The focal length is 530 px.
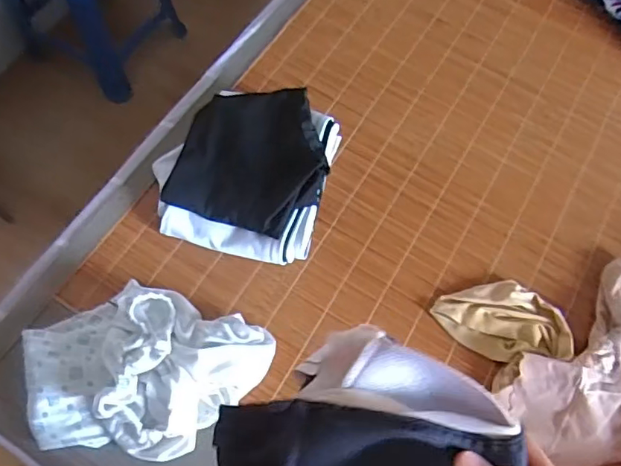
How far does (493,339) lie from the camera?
2.505ft

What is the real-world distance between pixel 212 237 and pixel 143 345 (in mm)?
192

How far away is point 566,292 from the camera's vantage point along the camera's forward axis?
808mm

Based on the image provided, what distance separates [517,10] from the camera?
3.442 feet

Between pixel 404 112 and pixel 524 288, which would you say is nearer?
pixel 524 288

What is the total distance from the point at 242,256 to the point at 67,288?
0.247 meters

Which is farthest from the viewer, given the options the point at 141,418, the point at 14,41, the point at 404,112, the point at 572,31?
the point at 14,41

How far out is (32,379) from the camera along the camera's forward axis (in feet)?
2.166

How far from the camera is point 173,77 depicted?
165.0cm

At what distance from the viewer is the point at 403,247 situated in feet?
2.691

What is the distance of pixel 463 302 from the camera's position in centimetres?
77.8

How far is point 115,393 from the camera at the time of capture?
2.051ft

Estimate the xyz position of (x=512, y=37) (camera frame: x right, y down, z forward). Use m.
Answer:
(0.390, -0.377, 1.024)

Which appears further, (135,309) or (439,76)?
(439,76)

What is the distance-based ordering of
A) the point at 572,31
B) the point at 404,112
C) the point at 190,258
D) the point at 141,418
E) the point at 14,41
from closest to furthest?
the point at 141,418 < the point at 190,258 < the point at 404,112 < the point at 572,31 < the point at 14,41

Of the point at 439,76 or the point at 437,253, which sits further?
the point at 439,76

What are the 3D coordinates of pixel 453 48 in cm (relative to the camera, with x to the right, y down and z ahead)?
(26.8, -34.8, 99.7)

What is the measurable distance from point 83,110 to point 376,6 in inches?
36.16

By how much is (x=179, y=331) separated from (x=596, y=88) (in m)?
0.854

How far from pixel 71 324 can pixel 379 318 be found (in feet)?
1.384

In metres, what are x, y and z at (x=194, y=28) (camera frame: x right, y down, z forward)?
(-0.368, -0.649, 1.685)

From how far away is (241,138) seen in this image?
0.798 metres

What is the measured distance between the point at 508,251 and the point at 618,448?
300 millimetres
